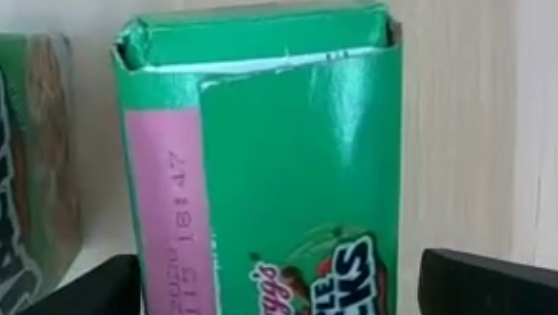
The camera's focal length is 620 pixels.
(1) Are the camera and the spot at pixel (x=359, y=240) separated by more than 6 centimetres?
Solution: Yes.
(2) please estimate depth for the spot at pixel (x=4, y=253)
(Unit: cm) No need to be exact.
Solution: The depth is 13 centimetres.
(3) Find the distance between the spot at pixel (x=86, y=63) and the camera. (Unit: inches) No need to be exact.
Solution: Roughly 8 inches from the viewpoint.
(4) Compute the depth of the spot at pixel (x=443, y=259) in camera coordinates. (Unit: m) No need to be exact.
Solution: It's 0.10 metres away.
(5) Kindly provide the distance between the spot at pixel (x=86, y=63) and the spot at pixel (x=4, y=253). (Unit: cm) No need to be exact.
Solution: Best guess: 8 centimetres.
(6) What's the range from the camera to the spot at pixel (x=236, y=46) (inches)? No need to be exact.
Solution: Approximately 3 inches.
